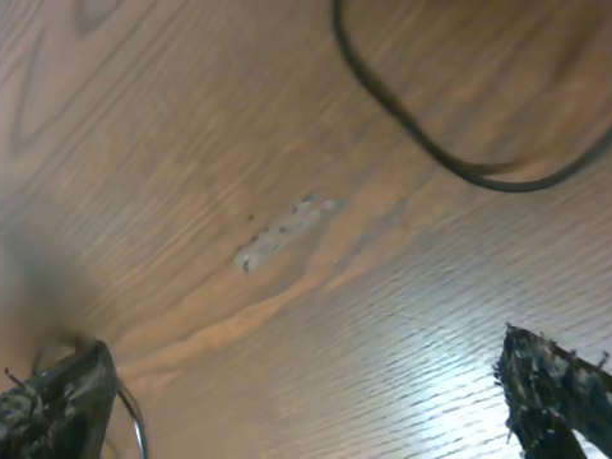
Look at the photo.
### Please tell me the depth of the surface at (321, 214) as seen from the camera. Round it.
0.25 m

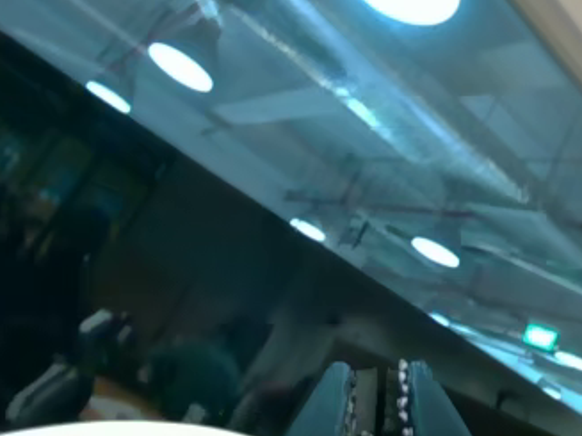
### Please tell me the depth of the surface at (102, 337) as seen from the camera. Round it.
0.78 m

